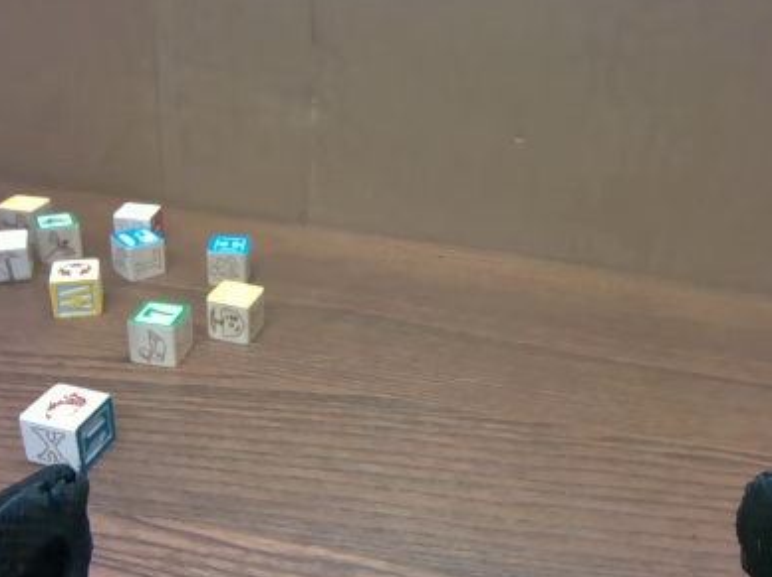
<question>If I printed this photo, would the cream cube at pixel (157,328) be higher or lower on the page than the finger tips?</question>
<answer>Higher</answer>
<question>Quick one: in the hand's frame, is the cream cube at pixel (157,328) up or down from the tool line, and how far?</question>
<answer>Down by 13.0 centimeters</answer>
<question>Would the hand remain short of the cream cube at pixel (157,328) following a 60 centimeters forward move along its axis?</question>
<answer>No</answer>
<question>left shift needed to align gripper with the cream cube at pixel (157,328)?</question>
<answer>Yes</answer>
